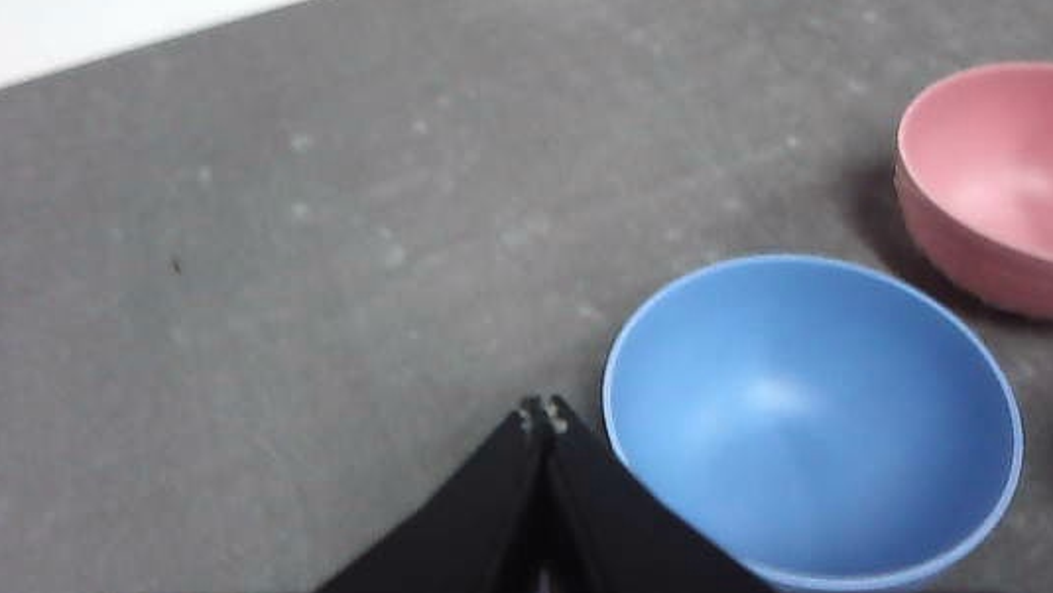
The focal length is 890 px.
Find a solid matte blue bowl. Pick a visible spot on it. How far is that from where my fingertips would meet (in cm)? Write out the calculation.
Where the fingertips would meet: pixel (541, 426), depth ~ 13.3 cm
Solid matte blue bowl: pixel (800, 402), depth ~ 40.7 cm
Ahead = object depth - fingertip depth = 40.7 - 13.3 = 27.4 cm
Right of the fingertips ~ 11.7 cm
Down from the fingertips ~ 4.5 cm
Total distance = sqrt(ahead**2 + right**2 + down**2) = sqrt(27.4**2 + 11.7**2 + 4.5**2) = 30.1 cm
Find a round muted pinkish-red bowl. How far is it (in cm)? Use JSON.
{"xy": [1024, 160], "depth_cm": 50.1}
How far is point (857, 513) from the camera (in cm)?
36.3
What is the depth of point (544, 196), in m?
0.55
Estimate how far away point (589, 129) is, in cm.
59.5
